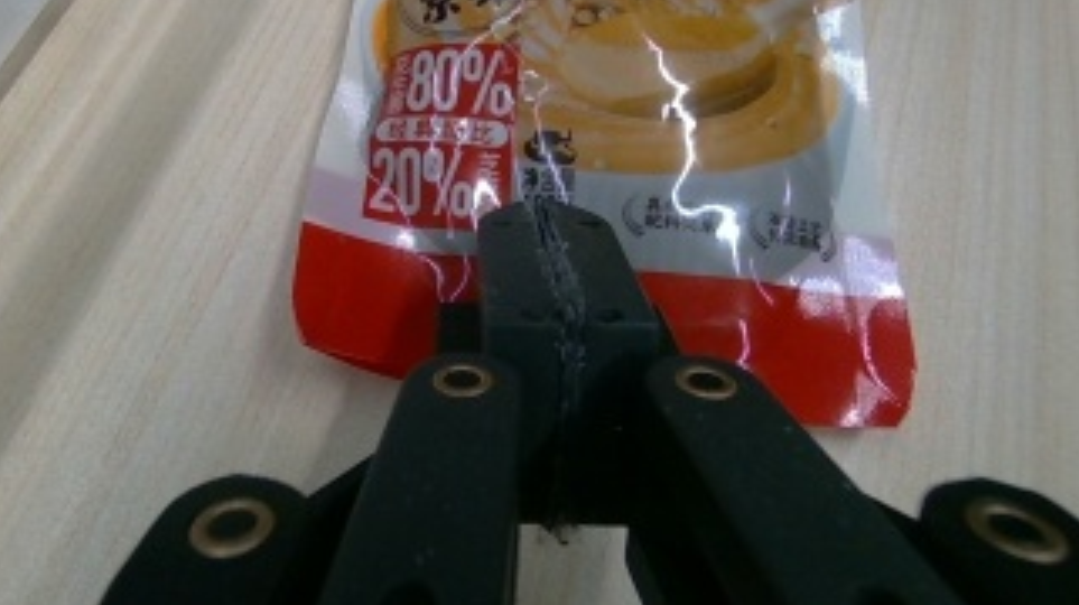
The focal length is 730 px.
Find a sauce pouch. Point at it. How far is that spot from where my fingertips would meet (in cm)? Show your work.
Where the fingertips would meet: pixel (536, 267), depth ≈ 11.4 cm
Sauce pouch: pixel (620, 68), depth ≈ 11.4 cm
Ahead = object depth - fingertip depth = 11.4 - 11.4 = 0.0 cm
Right of the fingertips ≈ 1.3 cm
Down from the fingertips ≈ -3.1 cm
Distance = sqrt(ahead^2 + right^2 + down^2) = sqrt(0.0^2 + 1.3^2 + (-3.1)^2) = 3.4 cm
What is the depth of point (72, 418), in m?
0.103
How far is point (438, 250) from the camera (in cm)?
10.7
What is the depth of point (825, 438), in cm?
11.0
